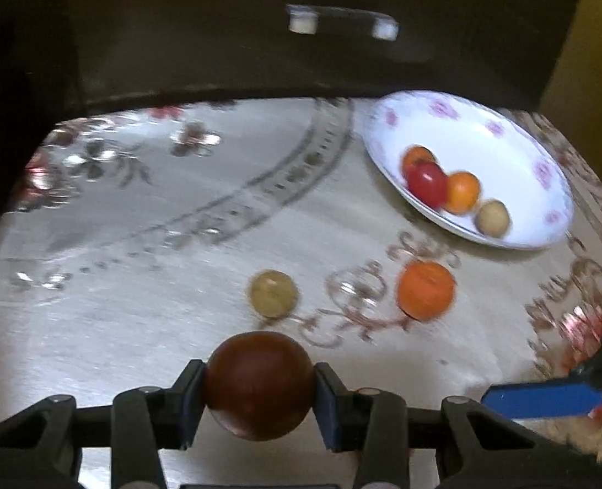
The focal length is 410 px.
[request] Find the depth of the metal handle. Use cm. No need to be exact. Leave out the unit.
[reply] 30
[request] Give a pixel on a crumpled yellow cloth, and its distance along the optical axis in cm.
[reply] no crumpled yellow cloth in this image
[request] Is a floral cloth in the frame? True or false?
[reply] true
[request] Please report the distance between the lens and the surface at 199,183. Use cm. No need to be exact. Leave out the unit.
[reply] 28
